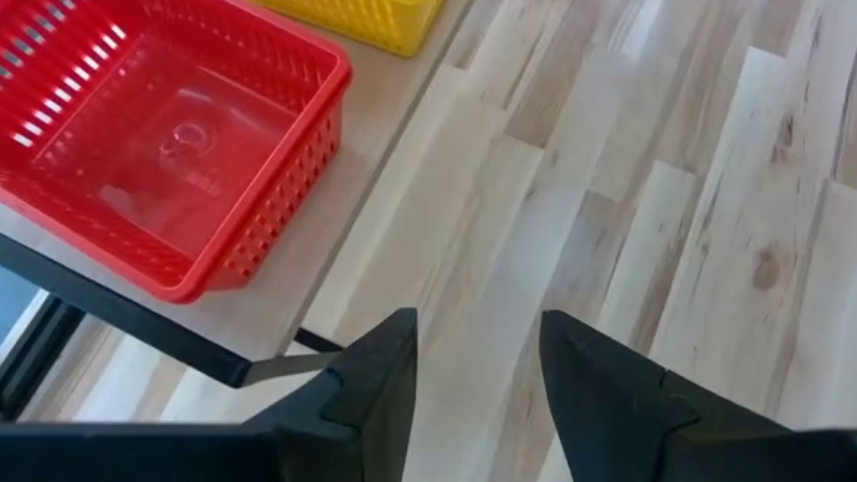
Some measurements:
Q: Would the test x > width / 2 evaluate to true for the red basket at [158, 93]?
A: No
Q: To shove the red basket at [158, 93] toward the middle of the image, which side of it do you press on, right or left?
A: Left
